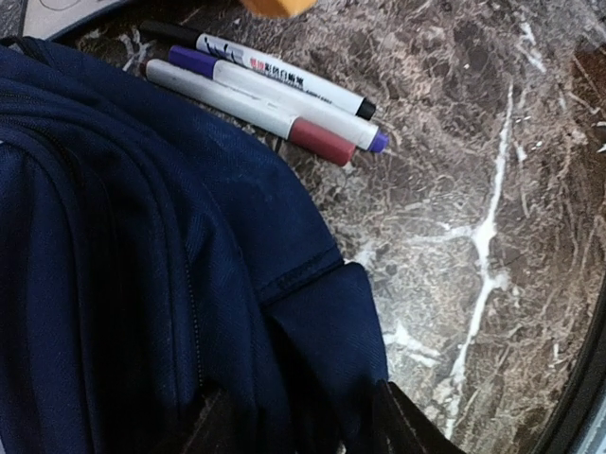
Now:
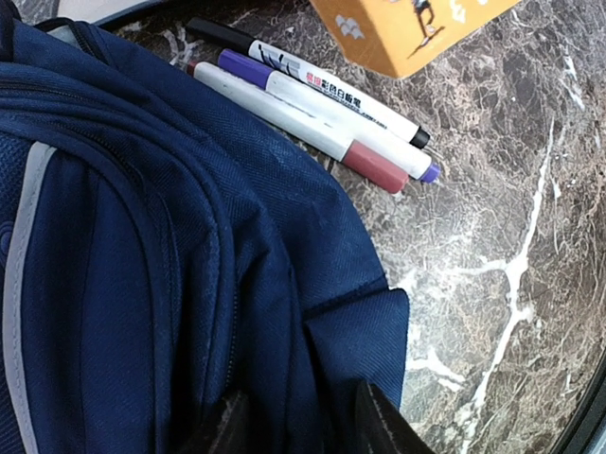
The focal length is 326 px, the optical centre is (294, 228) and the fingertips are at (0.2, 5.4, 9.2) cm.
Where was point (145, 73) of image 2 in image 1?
[91, 77]
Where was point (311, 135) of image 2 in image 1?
[257, 117]
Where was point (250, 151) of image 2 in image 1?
[191, 139]
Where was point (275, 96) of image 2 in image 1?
[220, 84]
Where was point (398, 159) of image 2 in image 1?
[344, 131]
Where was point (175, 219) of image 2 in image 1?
[114, 201]
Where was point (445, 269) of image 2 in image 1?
[404, 238]
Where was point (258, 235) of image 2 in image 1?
[203, 212]
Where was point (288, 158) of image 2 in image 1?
[227, 141]
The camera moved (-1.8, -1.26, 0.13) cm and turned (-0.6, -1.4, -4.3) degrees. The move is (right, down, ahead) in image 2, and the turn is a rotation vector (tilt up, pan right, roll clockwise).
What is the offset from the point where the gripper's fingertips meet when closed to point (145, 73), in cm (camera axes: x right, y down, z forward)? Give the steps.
In image 1: (91, 77)
Lens distortion: too large to triangulate
Depth by eye ≈ 11.4 cm
Right of the camera ≈ -6.2 cm
Down from the camera ≈ -6.4 cm
Offset = (right, down, depth) − fingertips = (-6.2, -6.4, 11.4) − (0.2, 5.4, 9.2) = (-6.4, -11.8, 2.2) cm
Between the fingers? no
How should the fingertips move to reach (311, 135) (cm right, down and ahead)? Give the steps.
In image 1: (257, 117)
Lens distortion: too large to triangulate
Depth by eye ≈ 14.4 cm
Right of the camera = (x − centre x) × depth ÷ focal length = (311 − 294) × 14.4 ÷ 326 = 0.8 cm
Down from the camera = (y − centre y) × depth ÷ focal length = (135 − 228) × 14.4 ÷ 326 = -4.1 cm
Offset = (right, down, depth) − fingertips = (0.8, -4.1, 14.4) − (0.2, 5.4, 9.2) = (0.6, -9.5, 5.2) cm
Between the fingers? no
